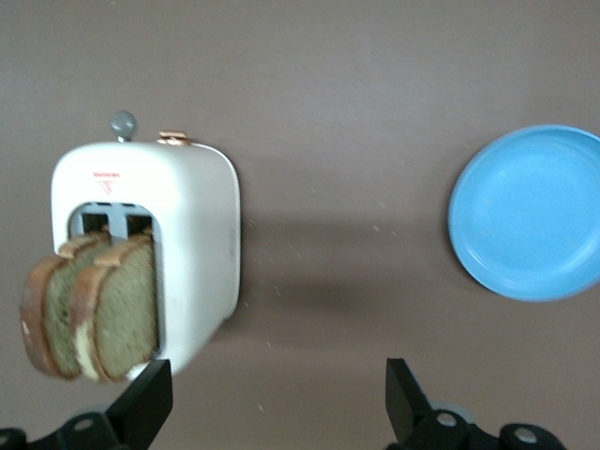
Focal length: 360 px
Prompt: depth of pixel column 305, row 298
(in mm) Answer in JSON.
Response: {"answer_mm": 476}

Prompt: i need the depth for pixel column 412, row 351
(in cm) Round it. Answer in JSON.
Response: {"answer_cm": 47}

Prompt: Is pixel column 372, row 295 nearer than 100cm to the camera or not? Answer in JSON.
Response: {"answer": true}

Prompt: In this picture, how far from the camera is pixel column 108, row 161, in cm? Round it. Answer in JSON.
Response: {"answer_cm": 30}

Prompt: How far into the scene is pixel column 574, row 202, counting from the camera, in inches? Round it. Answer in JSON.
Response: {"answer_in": 16}

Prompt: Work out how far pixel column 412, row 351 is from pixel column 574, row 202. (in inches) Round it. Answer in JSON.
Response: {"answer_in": 10}

